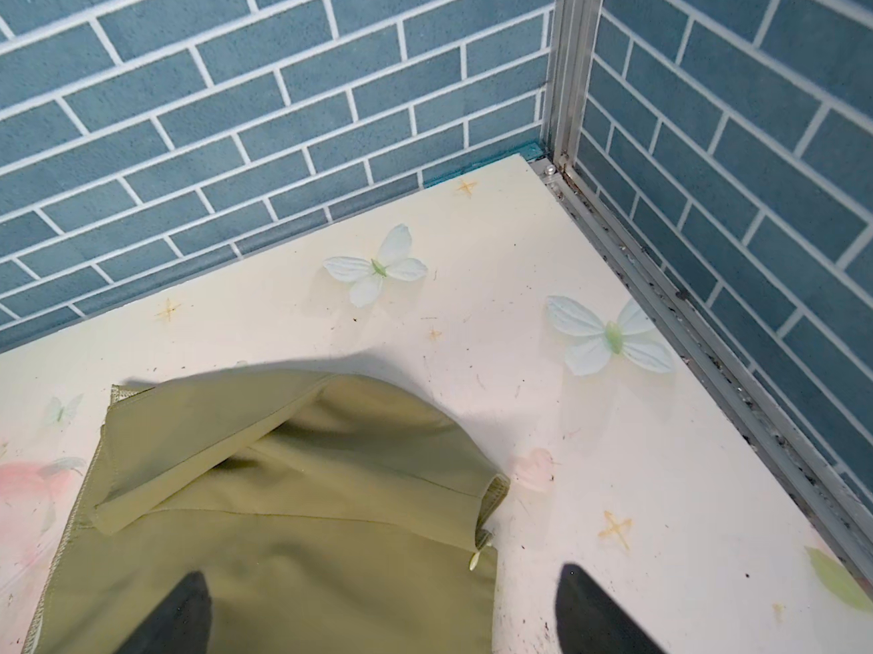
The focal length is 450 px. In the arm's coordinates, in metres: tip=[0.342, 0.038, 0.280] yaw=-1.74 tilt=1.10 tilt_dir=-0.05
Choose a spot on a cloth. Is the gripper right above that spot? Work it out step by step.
Cloth: pixel (304, 485)
Spot straight below the gripper: (456, 650)
Offset right in the picture ≈ -0.113 m
Offset up in the picture ≈ 0.109 m
Picture right, in the arm's axes = (cos(yaw), sin(yaw)) = (cos(-1.74), sin(-1.74)) = (-0.168, -0.986)
Picture up, in the arm's axes = (-sin(yaw), cos(yaw)) = (0.986, -0.168)
Move = offset right × picture right + offset up × picture up = -0.113 × (-0.168, -0.986) + 0.109 × (0.986, -0.168) = (0.126, 0.093) m
Goal = tip + move = (0.342, 0.038) + (0.126, 0.093) = (0.468, 0.131) m
Length of the move = √(0.126² + 0.093²) = 0.157 m
Lined up (within 0.02 m)? 0.157 ≥ 0.02, so no
